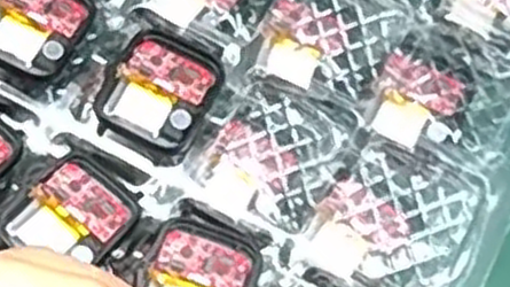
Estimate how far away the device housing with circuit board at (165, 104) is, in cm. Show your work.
Edge pixels: (189, 44), (132, 148)
Actual span ≈ 4.3 cm
Span in pixels = sqrt((189 - 132)^2 + (148 - 44)^2) = 119 px
Focal length ≈ 880 px
Distance = focal length * actual span / span in pixels = 880 * 4.3 / 119 = 31.8 cm
